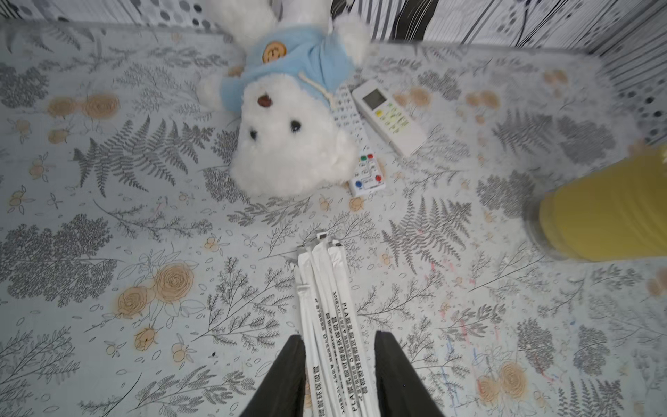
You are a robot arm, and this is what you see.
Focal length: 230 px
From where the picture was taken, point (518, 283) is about 34.1 cm away.
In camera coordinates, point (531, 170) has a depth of 40.8 cm.
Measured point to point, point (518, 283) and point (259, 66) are 43.8 cm apart.
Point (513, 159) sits 40.7 cm from the camera.
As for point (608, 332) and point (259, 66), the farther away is point (608, 332).
